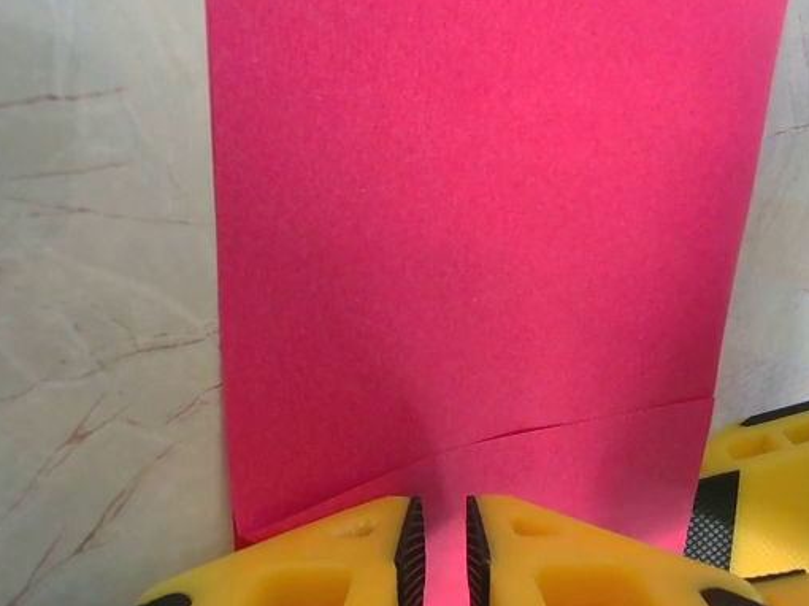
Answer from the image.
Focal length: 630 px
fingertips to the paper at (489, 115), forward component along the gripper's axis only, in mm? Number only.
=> 23
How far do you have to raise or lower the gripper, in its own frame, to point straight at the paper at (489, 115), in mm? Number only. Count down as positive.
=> -56
